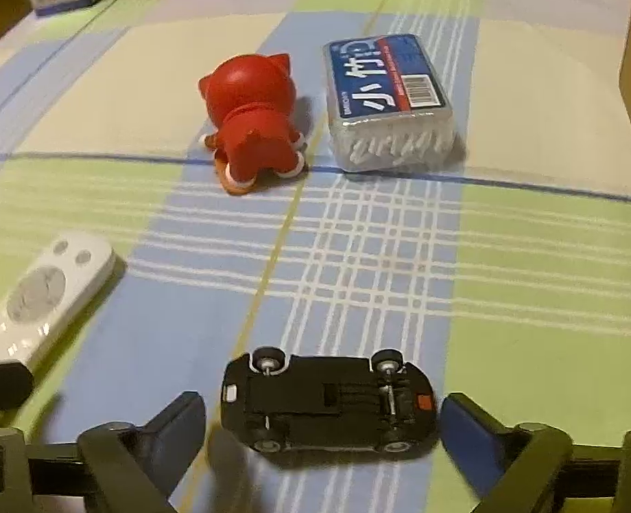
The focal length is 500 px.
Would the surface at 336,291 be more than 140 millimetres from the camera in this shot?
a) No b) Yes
b
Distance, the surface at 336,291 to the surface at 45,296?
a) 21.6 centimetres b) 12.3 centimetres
b
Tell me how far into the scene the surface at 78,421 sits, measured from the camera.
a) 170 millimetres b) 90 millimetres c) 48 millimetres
a
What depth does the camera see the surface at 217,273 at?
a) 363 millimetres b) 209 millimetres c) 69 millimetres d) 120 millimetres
b
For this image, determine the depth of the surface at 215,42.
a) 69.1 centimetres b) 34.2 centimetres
b
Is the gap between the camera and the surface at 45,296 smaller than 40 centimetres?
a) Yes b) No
a
